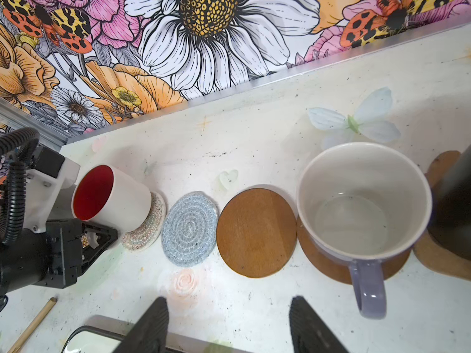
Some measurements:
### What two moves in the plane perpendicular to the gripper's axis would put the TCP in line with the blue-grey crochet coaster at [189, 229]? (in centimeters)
left by 5.7 cm; down by 11.0 cm

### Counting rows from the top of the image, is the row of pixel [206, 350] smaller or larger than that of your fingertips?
larger

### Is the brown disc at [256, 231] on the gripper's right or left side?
right

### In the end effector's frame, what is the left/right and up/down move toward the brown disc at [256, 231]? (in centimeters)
right by 3.8 cm; down by 8.2 cm

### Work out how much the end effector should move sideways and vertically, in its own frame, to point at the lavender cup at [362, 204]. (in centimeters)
right by 14.9 cm; down by 3.0 cm

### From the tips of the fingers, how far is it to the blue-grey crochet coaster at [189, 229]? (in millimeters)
about 237 mm

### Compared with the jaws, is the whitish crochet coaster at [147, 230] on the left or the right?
left

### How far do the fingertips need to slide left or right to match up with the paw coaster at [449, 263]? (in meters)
right by 0.204 m

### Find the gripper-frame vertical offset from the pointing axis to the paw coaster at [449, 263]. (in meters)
down by 0.055 m

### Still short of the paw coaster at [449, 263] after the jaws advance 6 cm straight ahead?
yes

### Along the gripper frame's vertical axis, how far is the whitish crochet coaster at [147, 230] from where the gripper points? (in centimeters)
down by 13.3 cm

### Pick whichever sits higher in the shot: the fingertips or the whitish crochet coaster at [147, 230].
the whitish crochet coaster at [147, 230]

